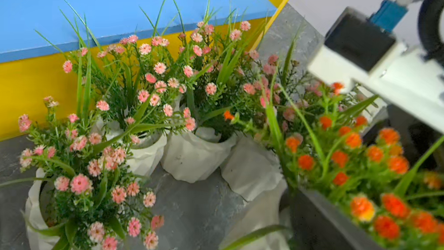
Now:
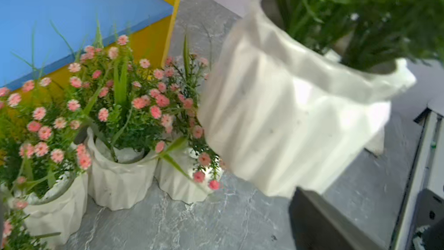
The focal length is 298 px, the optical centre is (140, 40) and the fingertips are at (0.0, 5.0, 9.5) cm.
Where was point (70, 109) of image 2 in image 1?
[185, 74]
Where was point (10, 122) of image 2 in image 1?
[126, 68]
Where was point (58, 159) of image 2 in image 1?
[168, 113]
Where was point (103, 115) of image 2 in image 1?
[211, 89]
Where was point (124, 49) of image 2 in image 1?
[243, 35]
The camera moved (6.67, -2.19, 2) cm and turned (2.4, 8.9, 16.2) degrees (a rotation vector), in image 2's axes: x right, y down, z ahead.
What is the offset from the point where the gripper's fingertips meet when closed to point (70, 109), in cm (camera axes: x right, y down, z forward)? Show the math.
Same point in image 1: (185, 74)
Lens distortion: small
Corrected for the turn = (185, 74) rotated by (-2.4, -8.9, -16.2) degrees = (148, 79)
Shift in x = 148 - 70 = 78 px
Pixels from centre = 148 - 140 = 8 px
Depth = (focal length * move right - pixels from centre * move ahead) / shift = (298 * 6.67 - 8 * 2) / 78 = (1987.66 - 16) / 78 = 1971.66 / 78 = 25.3 cm
Right of the camera: about -6.0 cm
Down from the camera: about 5.5 cm
Offset = (right, down, depth) - fingertips = (-6.0, 5.5, 25.3) - (0.0, 5.0, 9.5) = (-6.0, 0.5, 15.8) cm
Between the fingers? no
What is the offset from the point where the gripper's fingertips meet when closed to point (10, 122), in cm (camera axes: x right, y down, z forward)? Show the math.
Same point in image 1: (126, 68)
Lens distortion: small
Corrected for the turn = (126, 68) rotated by (-2.4, -8.9, -16.2) degrees = (90, 91)
Shift in x = 90 - 10 = 80 px
Pixels from centre = 90 - 140 = -50 px
Depth = (focal length * move right - pixels from centre * move ahead) / shift = (298 * 6.67 - (-50) * 2) / 80 = (1987.66 - (-100)) / 80 = 2087.66 / 80 = 26.1 cm
Right of the camera: about -11.4 cm
Down from the camera: about 6.7 cm
Offset = (right, down, depth) - fingertips = (-11.4, 6.7, 26.1) - (0.0, 5.0, 9.5) = (-11.4, 1.7, 16.6) cm
Between the fingers? no
